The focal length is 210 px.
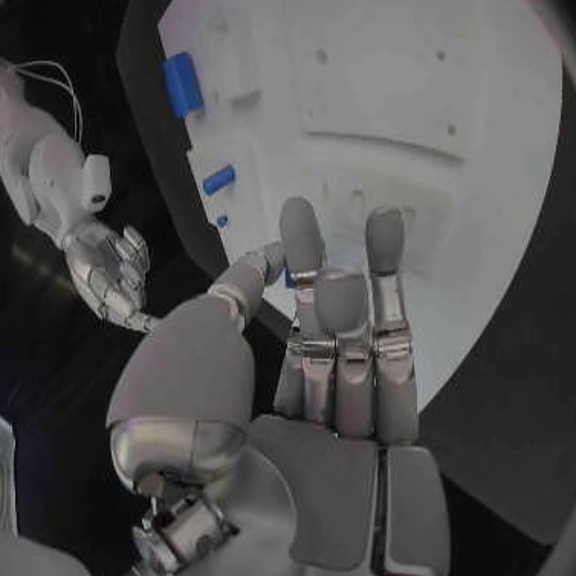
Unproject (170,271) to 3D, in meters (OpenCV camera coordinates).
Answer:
(-0.741, -0.091, 1.182)

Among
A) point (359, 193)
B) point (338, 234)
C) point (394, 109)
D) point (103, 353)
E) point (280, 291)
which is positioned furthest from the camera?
point (103, 353)

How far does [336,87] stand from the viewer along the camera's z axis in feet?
0.317

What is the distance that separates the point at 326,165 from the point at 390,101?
2.31 inches

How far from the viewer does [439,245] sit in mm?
107

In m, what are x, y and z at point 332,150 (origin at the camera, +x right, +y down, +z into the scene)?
(0.030, -0.072, 0.126)

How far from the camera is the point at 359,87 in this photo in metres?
0.089

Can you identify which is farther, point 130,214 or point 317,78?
point 130,214

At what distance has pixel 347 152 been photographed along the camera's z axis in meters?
0.119

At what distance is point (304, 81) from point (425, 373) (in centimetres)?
21.5

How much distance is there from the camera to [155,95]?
0.824 feet

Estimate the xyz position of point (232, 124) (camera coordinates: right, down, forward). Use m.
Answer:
(-0.050, -0.126, 0.173)

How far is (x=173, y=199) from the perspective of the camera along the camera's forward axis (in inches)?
16.87

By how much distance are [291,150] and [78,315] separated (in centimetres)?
144.6

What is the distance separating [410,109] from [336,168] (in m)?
0.059

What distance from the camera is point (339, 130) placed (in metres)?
0.114

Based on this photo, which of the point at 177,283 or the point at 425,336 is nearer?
the point at 425,336

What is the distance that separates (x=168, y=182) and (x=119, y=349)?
894mm

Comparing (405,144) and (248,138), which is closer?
(405,144)

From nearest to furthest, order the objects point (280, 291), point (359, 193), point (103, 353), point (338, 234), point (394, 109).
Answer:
point (394, 109), point (359, 193), point (338, 234), point (280, 291), point (103, 353)

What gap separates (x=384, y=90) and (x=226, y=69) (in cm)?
13.1

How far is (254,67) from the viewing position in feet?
0.402

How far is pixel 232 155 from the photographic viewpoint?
0.637 ft
